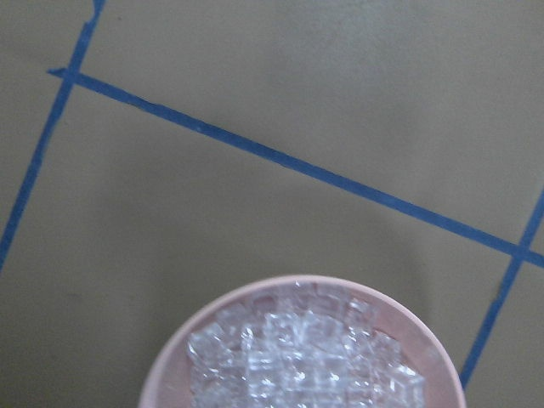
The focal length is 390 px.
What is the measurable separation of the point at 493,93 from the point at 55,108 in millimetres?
363

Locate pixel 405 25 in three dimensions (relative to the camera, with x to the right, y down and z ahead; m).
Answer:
(0.108, -0.146, 0.323)

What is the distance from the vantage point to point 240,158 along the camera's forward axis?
327mm

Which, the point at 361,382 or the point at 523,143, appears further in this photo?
the point at 523,143

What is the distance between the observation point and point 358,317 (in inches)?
11.28

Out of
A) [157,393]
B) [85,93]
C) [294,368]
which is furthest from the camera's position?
[85,93]

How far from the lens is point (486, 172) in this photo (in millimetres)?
329

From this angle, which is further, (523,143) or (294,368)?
(523,143)

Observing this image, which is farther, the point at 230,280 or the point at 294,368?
the point at 230,280

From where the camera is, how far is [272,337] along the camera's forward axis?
0.27 metres

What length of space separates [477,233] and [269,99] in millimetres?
208

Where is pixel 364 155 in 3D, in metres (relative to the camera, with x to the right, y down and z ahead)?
(0.076, -0.040, 0.328)

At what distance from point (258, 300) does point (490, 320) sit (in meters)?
0.20

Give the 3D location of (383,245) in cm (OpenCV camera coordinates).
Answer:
(9.3, 3.6, 33.1)

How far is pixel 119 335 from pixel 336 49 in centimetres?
30.1

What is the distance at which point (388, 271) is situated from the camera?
1.091 feet

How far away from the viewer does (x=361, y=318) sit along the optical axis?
0.29 meters

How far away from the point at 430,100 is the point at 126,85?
252 millimetres

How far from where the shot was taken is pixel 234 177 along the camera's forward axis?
0.33 meters

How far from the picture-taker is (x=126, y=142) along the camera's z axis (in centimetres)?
32.7

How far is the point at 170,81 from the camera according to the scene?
324 mm

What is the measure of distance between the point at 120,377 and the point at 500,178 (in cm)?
36.4

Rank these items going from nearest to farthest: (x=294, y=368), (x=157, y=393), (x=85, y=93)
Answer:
(x=157, y=393)
(x=294, y=368)
(x=85, y=93)
